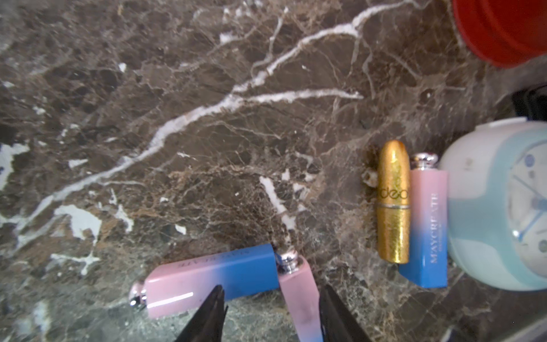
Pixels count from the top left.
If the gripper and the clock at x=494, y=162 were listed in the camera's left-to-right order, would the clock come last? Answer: yes
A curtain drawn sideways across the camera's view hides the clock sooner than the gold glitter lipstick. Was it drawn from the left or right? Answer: right
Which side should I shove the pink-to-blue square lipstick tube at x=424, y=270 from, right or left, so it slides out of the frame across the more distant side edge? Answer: right
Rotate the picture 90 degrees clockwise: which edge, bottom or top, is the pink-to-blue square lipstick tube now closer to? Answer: bottom
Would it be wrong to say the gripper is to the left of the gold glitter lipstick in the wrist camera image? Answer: no
